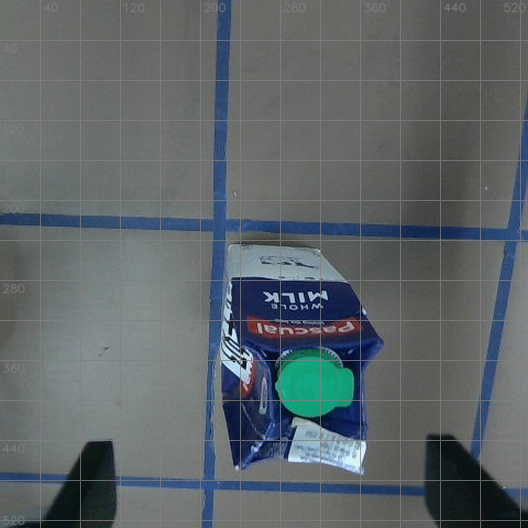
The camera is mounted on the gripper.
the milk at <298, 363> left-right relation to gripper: right
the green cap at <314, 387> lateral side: right
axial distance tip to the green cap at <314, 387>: 2.9 inches
